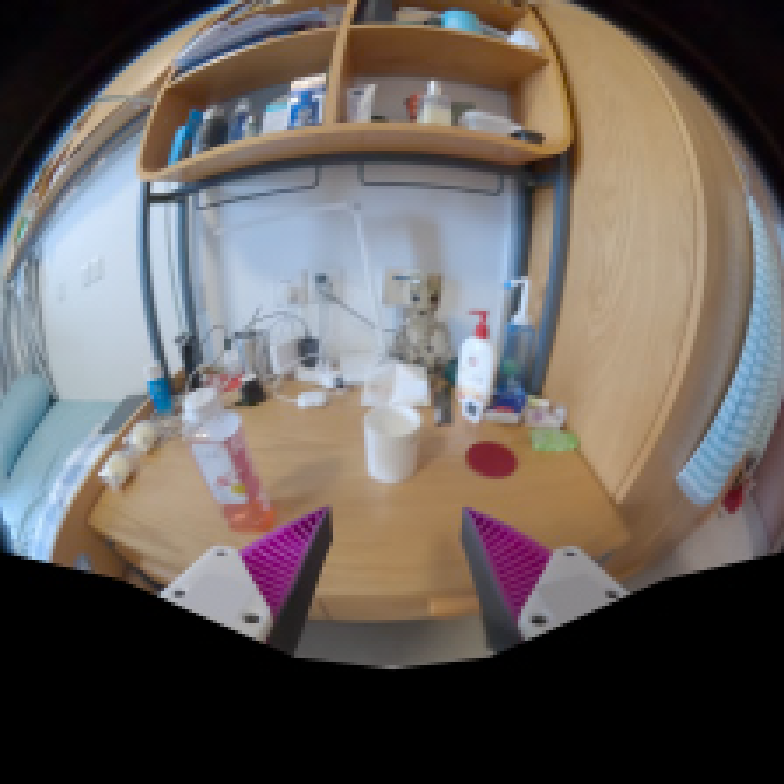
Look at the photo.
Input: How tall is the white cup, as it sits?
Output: 0.088 meters
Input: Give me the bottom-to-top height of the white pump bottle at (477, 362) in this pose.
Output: 0.154 meters
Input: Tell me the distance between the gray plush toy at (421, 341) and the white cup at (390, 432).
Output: 0.252 meters
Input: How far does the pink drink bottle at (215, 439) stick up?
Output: 0.189 meters
